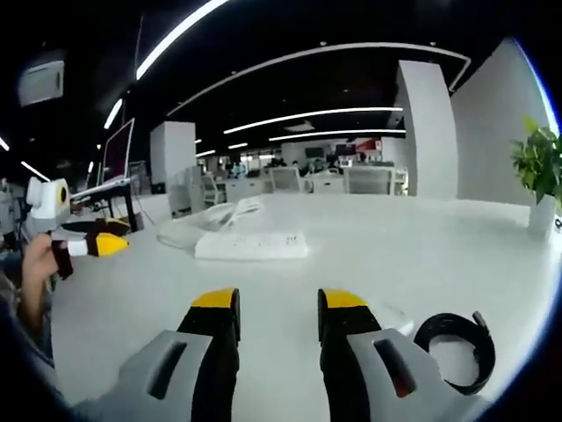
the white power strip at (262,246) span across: 47 millimeters
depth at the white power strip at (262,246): 315 millimeters
